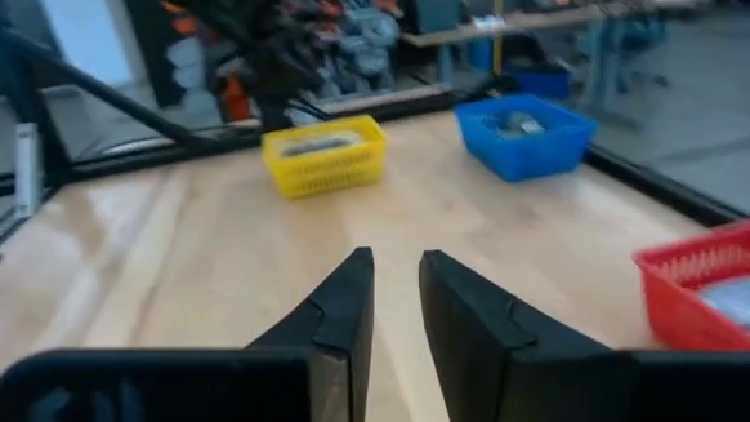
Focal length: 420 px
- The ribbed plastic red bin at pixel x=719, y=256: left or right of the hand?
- Right.
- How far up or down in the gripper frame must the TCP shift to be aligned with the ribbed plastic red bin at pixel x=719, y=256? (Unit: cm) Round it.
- 8 centimeters down.
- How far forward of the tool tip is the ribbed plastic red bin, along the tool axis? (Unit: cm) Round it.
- 14 centimeters.
